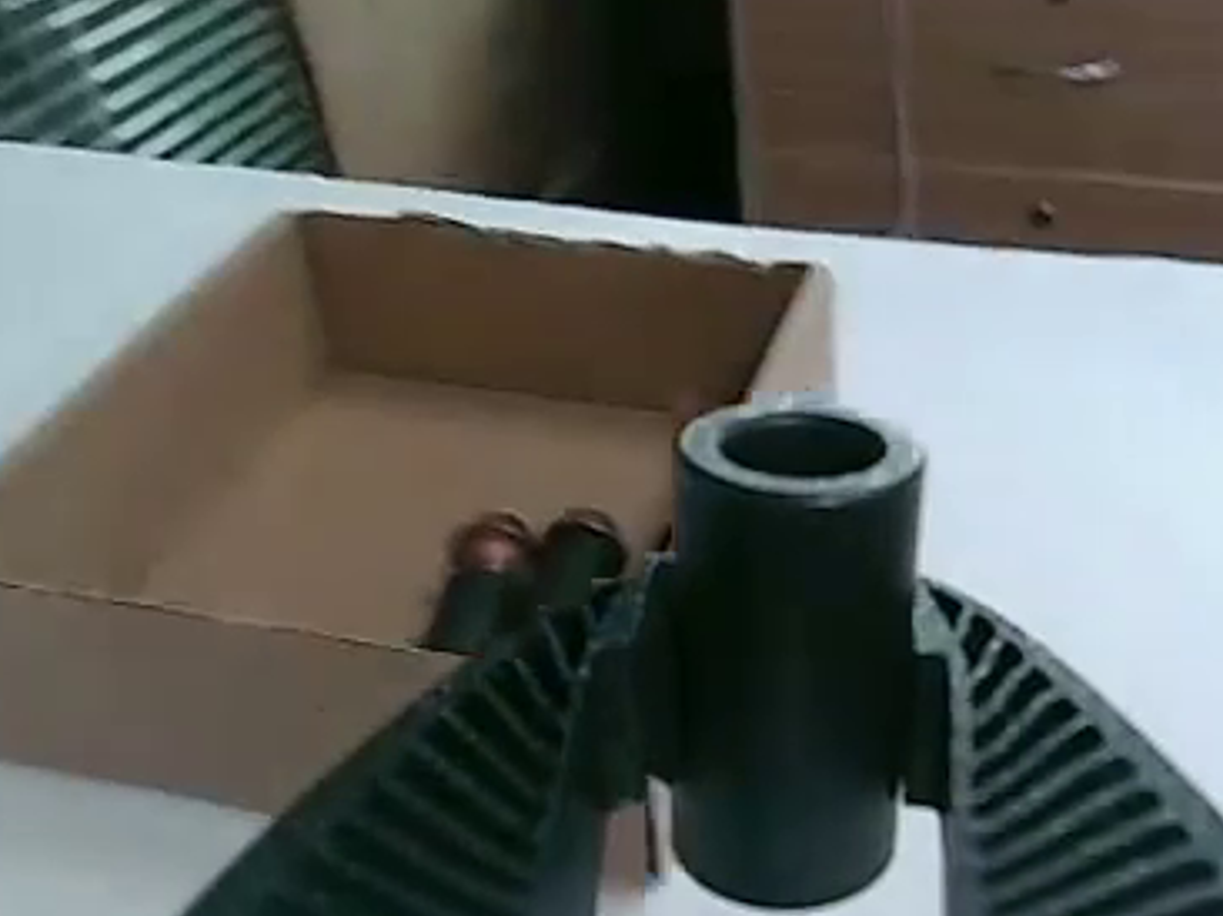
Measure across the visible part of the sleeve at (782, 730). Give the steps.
Physical size ≈ 4.5 cm
Endpoints: (779, 908), (788, 403)
Size in pixels = √((788 - 779)² + (908 - 403)²) = 505 px
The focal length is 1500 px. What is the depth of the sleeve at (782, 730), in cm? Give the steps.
Depth = focal length × physical size / size in pixels = 1500 × 4.5 / 505 = 13.4 cm
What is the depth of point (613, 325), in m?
0.40
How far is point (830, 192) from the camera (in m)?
1.80
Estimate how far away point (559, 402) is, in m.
0.42
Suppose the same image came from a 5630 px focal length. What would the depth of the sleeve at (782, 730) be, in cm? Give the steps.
Depth = focal length × physical size / size in pixels = 5630 × 4.5 / 505 = 50.2 cm
